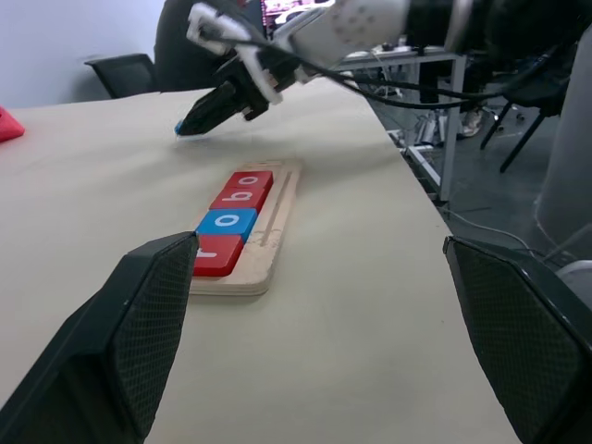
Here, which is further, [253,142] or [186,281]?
[253,142]

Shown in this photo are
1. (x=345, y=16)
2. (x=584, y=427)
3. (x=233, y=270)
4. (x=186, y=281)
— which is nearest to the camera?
(x=584, y=427)

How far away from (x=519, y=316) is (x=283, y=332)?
100mm

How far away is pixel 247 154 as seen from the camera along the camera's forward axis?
0.339m

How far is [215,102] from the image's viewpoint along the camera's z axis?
0.363m

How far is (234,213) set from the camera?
222mm

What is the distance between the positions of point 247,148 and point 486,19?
227 mm

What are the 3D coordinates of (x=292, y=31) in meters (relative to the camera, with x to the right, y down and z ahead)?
(-0.002, -0.166, 0.312)

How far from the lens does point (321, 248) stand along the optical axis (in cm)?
20.5

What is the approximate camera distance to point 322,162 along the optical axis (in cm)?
31.0

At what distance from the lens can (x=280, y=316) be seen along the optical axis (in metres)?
0.161

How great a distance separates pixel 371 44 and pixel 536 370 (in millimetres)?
313

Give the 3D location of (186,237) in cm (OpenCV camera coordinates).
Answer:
(-2.8, 0.4, 9.3)

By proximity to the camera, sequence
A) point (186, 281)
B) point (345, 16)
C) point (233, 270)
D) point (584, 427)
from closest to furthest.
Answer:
point (584, 427) < point (186, 281) < point (233, 270) < point (345, 16)

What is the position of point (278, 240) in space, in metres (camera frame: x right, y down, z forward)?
(-0.009, 0.010, 0.200)

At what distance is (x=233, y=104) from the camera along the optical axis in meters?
0.360

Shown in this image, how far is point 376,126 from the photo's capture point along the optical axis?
38.3 centimetres

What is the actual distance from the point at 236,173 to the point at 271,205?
6.0 cm

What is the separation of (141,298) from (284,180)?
0.214 meters

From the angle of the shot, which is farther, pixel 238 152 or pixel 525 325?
pixel 238 152

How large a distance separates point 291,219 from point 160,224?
0.092 m

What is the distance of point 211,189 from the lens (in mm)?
289

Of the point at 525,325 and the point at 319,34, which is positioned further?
the point at 319,34
